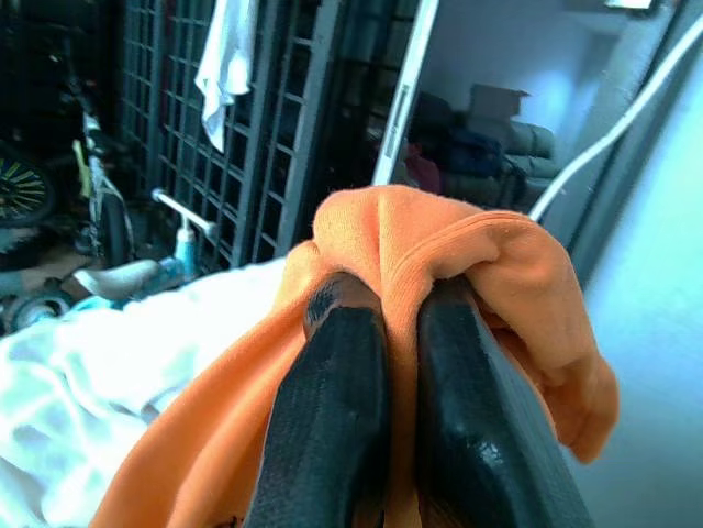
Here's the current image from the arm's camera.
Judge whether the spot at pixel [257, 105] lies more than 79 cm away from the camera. Yes
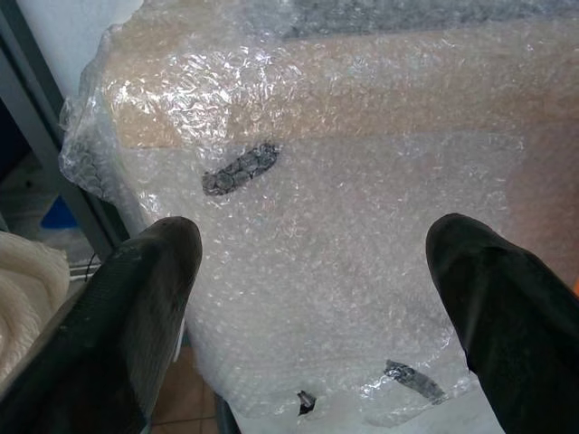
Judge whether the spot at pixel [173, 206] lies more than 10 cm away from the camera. Yes
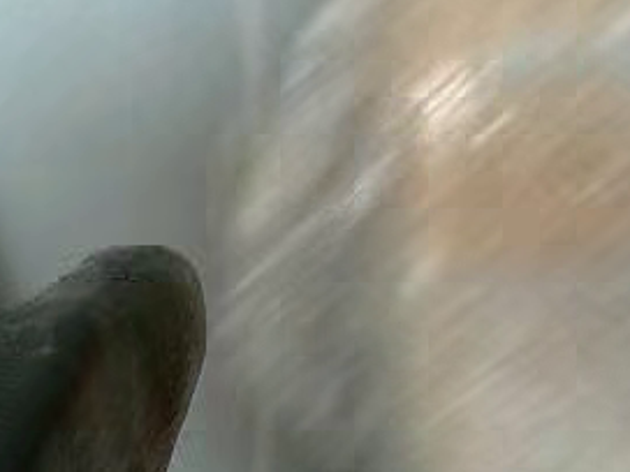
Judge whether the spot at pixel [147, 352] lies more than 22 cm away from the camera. No
